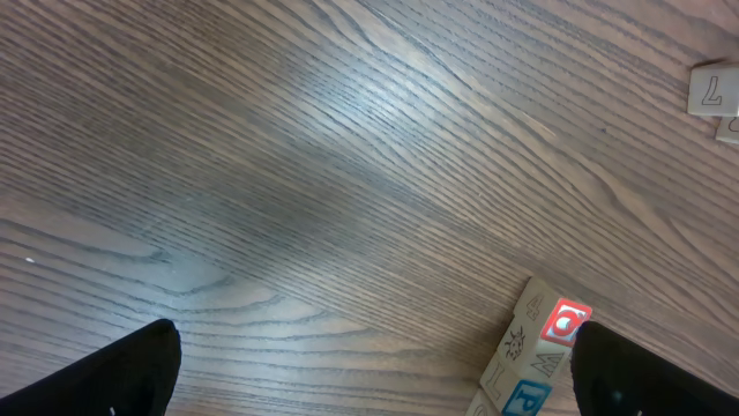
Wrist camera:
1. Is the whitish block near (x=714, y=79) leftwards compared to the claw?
no
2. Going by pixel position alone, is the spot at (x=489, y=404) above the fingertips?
no
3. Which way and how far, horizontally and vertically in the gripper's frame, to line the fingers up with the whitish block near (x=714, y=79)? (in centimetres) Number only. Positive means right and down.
[21.1, -4.3]
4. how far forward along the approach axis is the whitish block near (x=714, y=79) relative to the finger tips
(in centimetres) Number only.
17.0
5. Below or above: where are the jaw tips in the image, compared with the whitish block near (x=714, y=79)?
below
